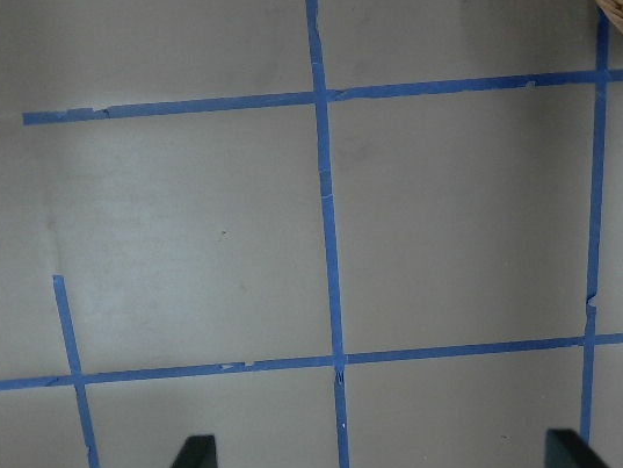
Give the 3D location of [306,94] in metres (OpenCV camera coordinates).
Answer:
(-0.004, -0.116, 0.455)

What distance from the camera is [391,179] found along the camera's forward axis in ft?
1.536

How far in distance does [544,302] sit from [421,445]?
18.4 centimetres

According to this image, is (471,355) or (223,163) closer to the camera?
(223,163)

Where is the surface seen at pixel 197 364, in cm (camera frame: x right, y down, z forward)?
(-10.7, 12.2, 50.9)

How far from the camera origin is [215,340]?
50.4cm

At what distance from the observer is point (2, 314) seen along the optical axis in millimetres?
503

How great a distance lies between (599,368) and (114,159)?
48.5 cm

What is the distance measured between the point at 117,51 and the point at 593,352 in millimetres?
501

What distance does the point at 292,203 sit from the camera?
475 millimetres

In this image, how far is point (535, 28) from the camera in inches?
17.29

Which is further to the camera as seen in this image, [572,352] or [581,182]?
[572,352]

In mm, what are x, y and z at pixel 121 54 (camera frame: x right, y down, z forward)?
(-155, -146, 452)

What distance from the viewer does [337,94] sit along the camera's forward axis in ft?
1.491

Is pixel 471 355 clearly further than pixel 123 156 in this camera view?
Yes

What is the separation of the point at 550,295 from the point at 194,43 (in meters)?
0.382

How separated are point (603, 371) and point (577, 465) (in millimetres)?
447

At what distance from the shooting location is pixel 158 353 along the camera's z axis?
50.8 centimetres

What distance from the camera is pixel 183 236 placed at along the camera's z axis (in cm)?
48.3

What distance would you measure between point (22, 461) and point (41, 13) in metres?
0.416

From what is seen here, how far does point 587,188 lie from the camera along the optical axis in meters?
0.466
